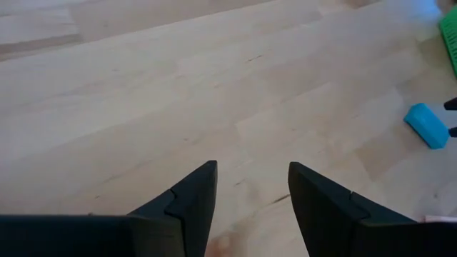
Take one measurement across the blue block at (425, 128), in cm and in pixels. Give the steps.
Real size ~ 3.5 cm
Edges: (419, 135), (437, 117)
Apparent size = sqrt((437 - 419)**2 + (135 - 117)**2) = 25 px
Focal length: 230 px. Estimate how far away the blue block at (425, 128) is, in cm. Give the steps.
Distance from the camera = focal length * real size / apparent size = 230 * 3.5 / 25 = 32.2 cm
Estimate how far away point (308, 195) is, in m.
0.08
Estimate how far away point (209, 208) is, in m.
0.09
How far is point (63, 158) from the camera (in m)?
0.21
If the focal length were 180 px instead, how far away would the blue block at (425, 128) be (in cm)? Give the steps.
Distance from the camera = focal length * real size / apparent size = 180 * 3.5 / 25 = 25.2 cm
